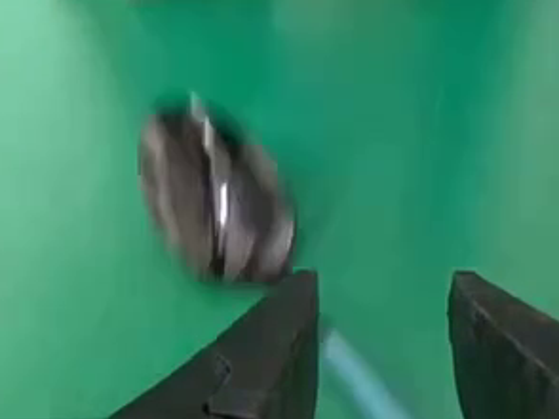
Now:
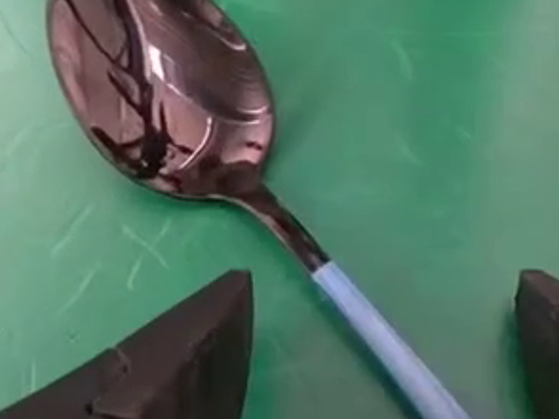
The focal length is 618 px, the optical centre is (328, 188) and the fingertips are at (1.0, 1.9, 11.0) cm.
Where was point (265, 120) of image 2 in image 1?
[290, 228]
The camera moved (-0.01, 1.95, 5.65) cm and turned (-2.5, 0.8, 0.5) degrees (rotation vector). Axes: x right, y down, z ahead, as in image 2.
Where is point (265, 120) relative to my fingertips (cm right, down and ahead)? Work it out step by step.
Same point in image 1: (290, 228)
Lens distortion: small
Corrected for the turn = (290, 228) rotated by (2.5, -0.8, -0.5) degrees = (282, 201)
Parallax in y = 201 − 120 = 81 px
Pixels from centre = 201 − 188 = 13 px
Depth = (focal length × move down − pixels from centre × move ahead) / parallax = (618 × 1.95 − 13 × 5.65) / 81 = (1205.1 − 73.45) / 81 = 1131.65 / 81 = 14.0 cm
Right of the camera = (x − centre x) × depth / focal length = (265 − 328) × 14.0 / 618 = -1.4 cm
Down from the camera = (y − centre y) × depth / focal length = (120 − 188) × 14.0 / 618 = -1.5 cm
Offset = (right, down, depth) − fingertips = (-1.4, -1.5, 14.0) − (1.0, 1.9, 11.0) = (-2.4, -3.4, 3.0) cm
Between the fingers? no
